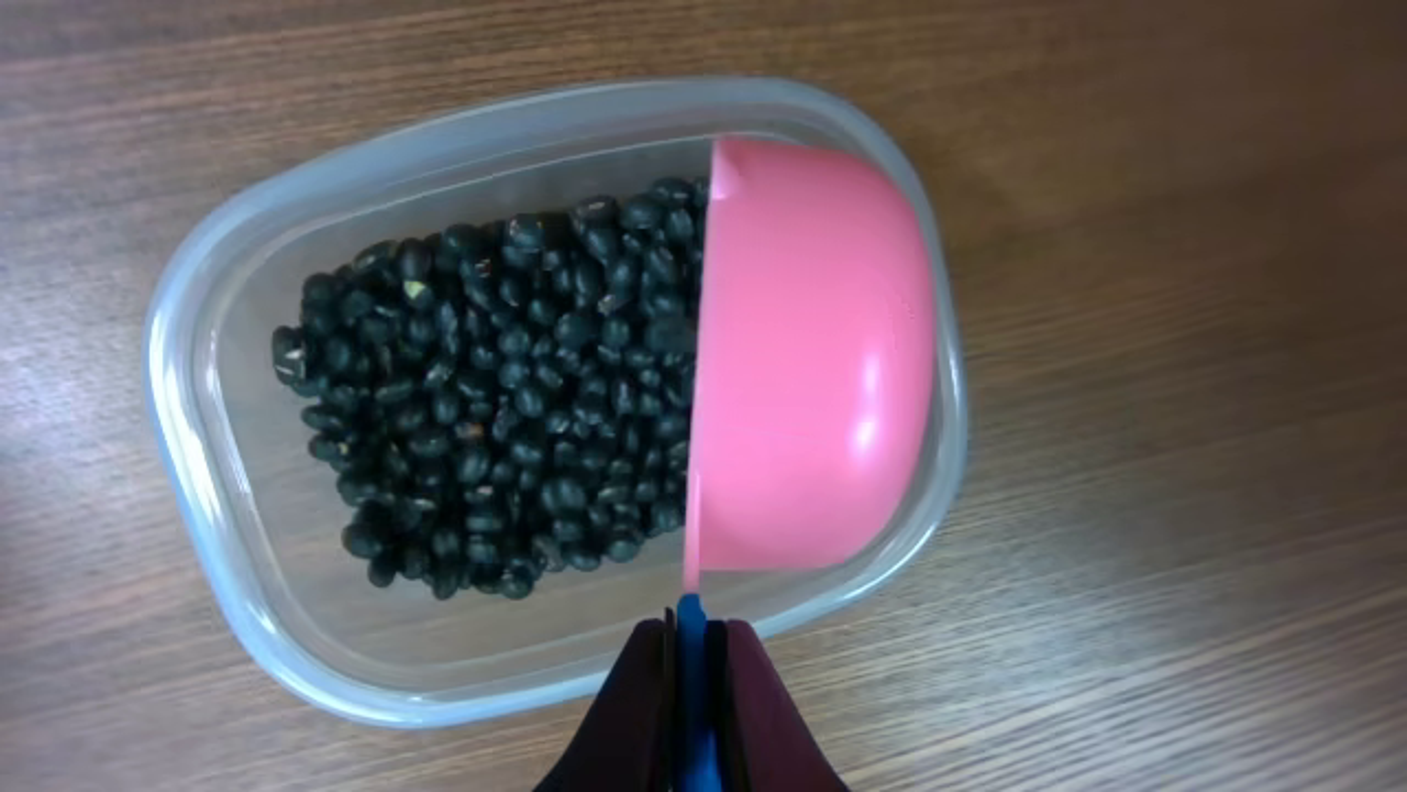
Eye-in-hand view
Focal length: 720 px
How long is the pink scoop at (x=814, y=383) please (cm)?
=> 6.2
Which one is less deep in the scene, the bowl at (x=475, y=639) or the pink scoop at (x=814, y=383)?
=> pink scoop
